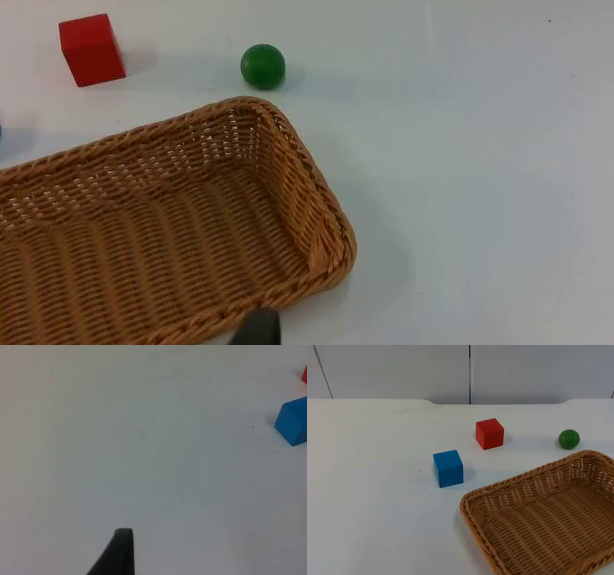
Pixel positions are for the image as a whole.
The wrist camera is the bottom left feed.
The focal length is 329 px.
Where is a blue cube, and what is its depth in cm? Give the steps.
Position in the image: (296, 420)
Endpoints: (293, 400), (293, 445)
Apparent size = 445 - 400 = 45 px
Physical size: about 6.9 cm
Depth = focal length * physical size / apparent size = 329 * 6.9 / 45 = 50.4 cm
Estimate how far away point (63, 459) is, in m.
0.515
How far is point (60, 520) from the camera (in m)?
0.444
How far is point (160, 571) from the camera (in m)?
0.396
